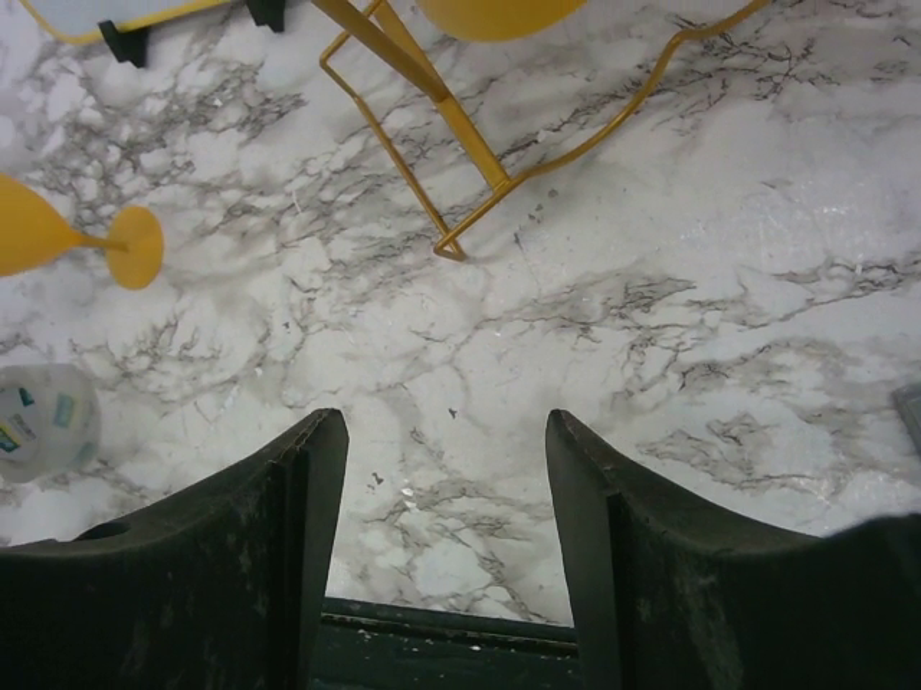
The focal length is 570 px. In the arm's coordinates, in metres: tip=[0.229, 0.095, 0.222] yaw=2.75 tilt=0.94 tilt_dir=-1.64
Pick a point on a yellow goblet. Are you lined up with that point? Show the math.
Yellow goblet: pixel (36, 233)
Where the gripper would land if lowered vertically: (596, 379)
Gap right in the image: about -0.375 m
Gap up in the image: about 0.108 m
Image right, in the arm's axes = (cos(yaw), sin(yaw)) = (cos(2.75), sin(2.75)) = (-0.924, 0.382)
Image up, in the arm's axes = (-sin(yaw), cos(yaw)) = (-0.382, -0.924)
Move = gap right * image right + gap up * image up = -0.375 * (-0.924, 0.382) + 0.108 * (-0.382, -0.924) = (0.305, -0.243) m
New position = tip + move = (0.229, 0.095) + (0.305, -0.243) = (0.534, -0.148) m
Distance to move = sqrt(0.305^2 + (-0.243)^2) = 0.390 m
Lined up (within 0.02 m)? 0.390 >= 0.02, so no
